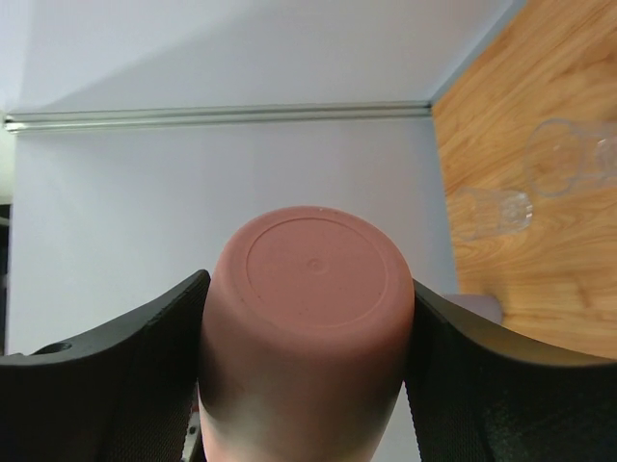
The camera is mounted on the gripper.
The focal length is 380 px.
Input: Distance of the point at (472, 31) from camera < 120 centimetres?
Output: Yes.
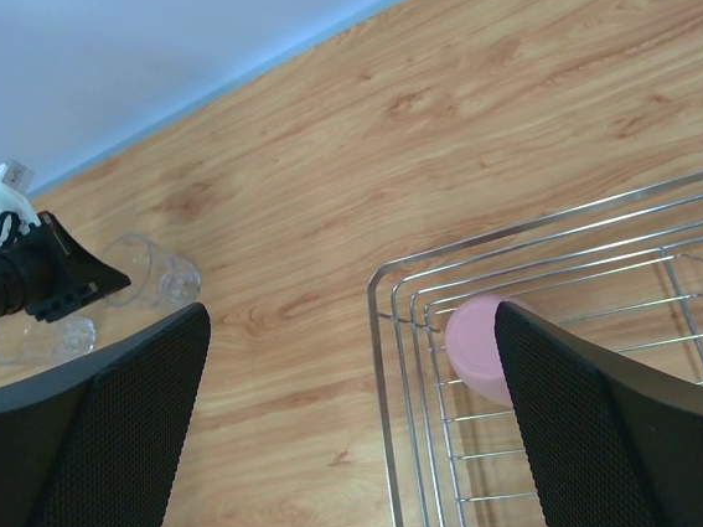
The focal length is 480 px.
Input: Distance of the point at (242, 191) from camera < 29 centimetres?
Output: No.
